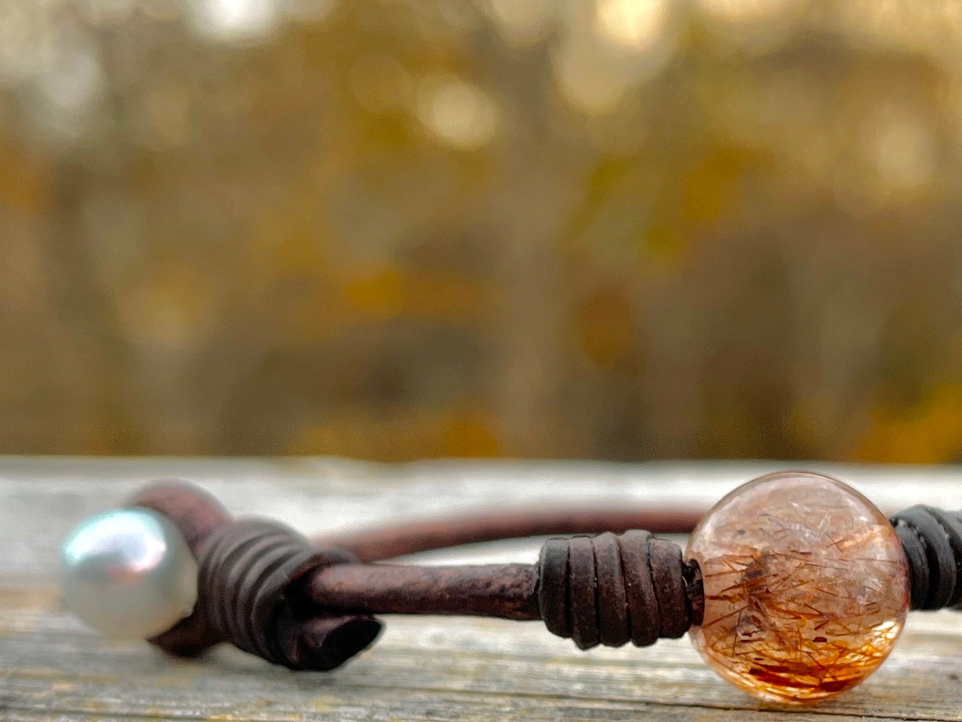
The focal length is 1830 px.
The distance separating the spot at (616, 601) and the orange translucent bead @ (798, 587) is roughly 1 cm.
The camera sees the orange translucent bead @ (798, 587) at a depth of 9 cm.
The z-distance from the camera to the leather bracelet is 9 cm.
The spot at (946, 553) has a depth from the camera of 10 cm.
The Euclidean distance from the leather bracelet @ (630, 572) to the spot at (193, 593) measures 3 cm.
